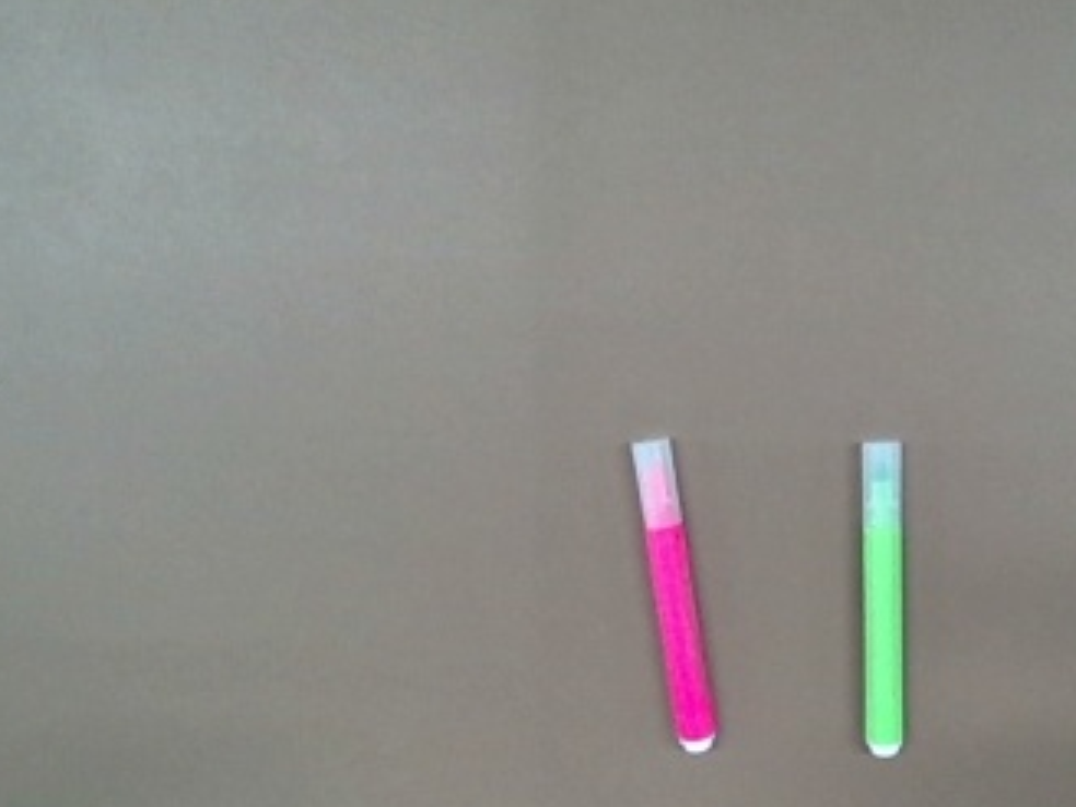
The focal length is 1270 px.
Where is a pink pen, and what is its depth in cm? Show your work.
Location: (680, 641)
Edge pixels: (650, 440), (698, 751)
Size in pixels = sqrt((698 - 650)**2 + (751 - 440)**2) = 315 px
Physical size ~ 13.2 cm
Depth = focal length * physical size / size in pixels = 1270 * 13.2 / 315 = 53.2 cm
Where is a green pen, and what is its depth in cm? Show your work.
Location: (877, 454)
Edge pixels: (881, 441), (885, 755)
Size in pixels = sqrt((885 - 881)**2 + (755 - 441)**2) = 314 px
Physical size ~ 13.1 cm
Depth = focal length * physical size / size in pixels = 1270 * 13.1 / 314 = 53.0 cm
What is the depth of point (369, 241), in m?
0.504
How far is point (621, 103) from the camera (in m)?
0.493
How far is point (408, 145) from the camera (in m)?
0.497
